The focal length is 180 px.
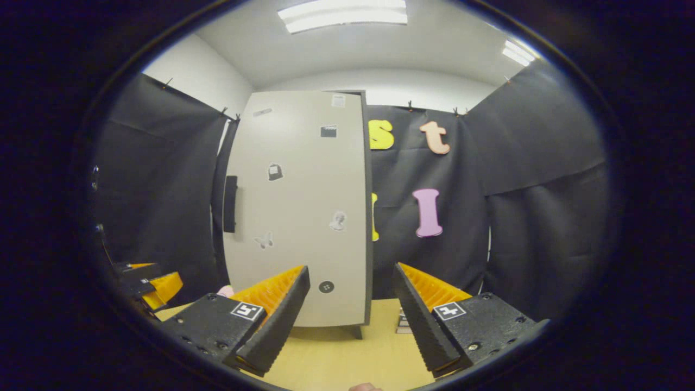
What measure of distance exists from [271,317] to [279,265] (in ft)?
1.107

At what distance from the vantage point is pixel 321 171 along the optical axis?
1.369 feet

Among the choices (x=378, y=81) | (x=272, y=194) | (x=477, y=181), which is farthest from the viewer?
(x=378, y=81)

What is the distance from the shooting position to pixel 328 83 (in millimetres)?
1510

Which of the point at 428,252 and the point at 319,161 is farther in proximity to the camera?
the point at 428,252

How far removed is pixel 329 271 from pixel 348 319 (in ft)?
0.672

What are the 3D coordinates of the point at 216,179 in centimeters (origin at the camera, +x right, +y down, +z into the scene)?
(-91.9, -15.9, 94.9)

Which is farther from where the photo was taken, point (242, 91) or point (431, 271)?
point (242, 91)

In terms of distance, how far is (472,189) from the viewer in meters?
0.821

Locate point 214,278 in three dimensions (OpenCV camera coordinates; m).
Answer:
(-0.916, 0.606, 0.803)

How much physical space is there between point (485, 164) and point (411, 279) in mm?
1035

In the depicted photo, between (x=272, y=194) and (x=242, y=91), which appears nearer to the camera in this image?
(x=272, y=194)

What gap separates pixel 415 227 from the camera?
876mm

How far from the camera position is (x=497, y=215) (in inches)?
27.85

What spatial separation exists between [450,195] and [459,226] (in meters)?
0.206

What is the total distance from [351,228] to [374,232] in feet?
1.719

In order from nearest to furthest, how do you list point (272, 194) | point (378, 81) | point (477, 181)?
point (272, 194)
point (477, 181)
point (378, 81)

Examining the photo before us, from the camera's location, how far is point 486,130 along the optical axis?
709 mm

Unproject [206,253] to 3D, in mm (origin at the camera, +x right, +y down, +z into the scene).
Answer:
(-933, 402, 802)

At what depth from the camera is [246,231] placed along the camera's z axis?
1.162 feet

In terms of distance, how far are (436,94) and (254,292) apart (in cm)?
193.7

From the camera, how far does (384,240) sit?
89.6 cm

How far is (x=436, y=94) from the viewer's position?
1253mm
